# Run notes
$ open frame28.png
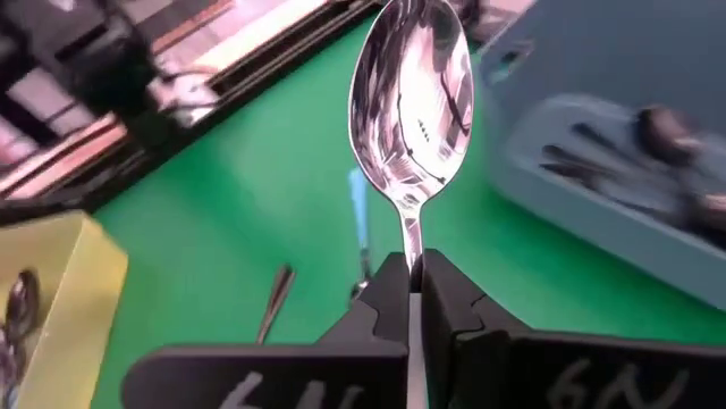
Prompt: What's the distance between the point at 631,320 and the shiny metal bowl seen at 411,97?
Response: Somewhere around 268 millimetres.

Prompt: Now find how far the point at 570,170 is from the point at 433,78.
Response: They're about 285 millimetres apart.

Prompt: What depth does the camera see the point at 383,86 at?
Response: Somewhere near 110 millimetres.

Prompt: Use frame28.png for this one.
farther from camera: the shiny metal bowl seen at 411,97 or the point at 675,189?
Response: That would be the point at 675,189.

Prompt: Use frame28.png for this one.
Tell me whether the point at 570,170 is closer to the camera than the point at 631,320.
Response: nope

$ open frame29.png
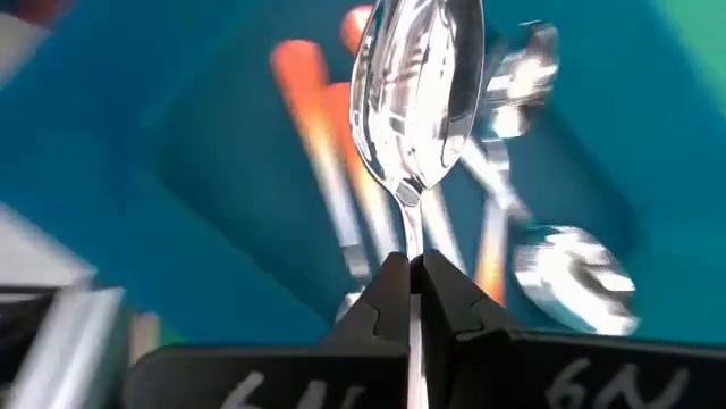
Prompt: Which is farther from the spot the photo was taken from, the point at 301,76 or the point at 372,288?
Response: That's the point at 301,76.

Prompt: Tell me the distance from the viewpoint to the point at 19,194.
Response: 112 millimetres or so.

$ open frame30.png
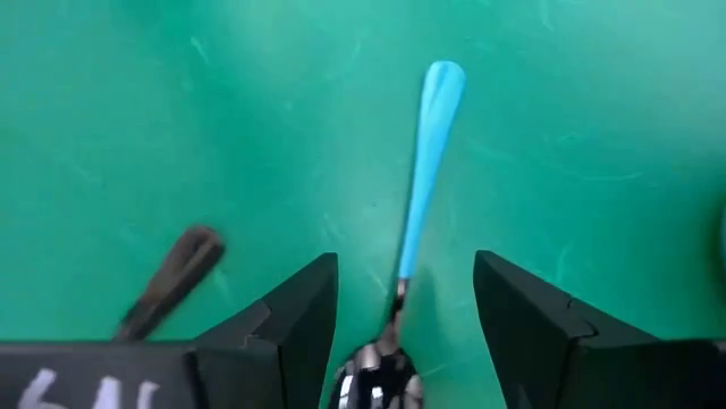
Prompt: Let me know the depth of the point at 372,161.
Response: That's 163 millimetres.

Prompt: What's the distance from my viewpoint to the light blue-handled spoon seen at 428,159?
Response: 163 millimetres or so.

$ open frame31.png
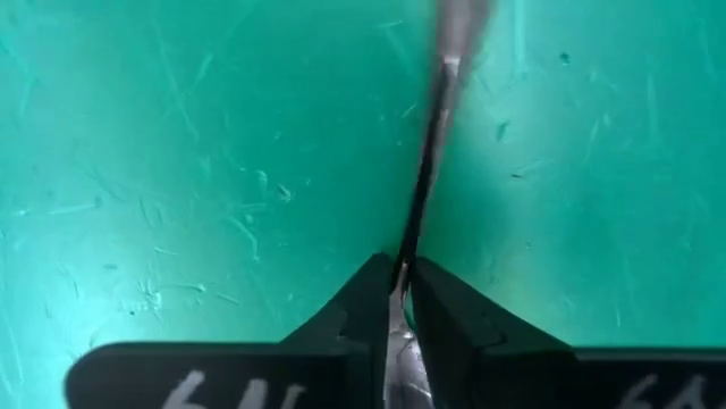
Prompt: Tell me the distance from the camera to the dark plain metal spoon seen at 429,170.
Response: That's 96 millimetres.

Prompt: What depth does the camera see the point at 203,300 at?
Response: I'd say 112 millimetres.

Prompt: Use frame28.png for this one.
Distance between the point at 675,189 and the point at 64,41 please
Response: Straight line: 574 millimetres.

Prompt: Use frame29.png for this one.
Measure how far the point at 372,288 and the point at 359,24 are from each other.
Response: About 137 millimetres, straight-line.

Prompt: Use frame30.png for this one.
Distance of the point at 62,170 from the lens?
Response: 145 millimetres, roughly.

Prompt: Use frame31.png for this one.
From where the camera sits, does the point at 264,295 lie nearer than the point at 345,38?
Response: nope

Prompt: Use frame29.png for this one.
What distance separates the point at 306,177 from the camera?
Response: I'd estimate 179 millimetres.

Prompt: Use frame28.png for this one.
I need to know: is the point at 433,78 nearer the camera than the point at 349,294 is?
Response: yep

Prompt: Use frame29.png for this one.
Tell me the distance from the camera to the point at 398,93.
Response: About 103 millimetres.

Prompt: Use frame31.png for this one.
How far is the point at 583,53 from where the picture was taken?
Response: Roughly 86 millimetres from the viewpoint.

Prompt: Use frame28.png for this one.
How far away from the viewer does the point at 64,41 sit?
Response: The point at 64,41 sits about 351 millimetres away.

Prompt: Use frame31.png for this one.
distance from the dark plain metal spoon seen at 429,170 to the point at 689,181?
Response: 65 millimetres or so.

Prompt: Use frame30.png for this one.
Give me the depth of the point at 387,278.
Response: Looks like 150 millimetres.

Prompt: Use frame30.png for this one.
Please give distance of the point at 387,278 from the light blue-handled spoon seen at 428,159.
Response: 55 millimetres or so.

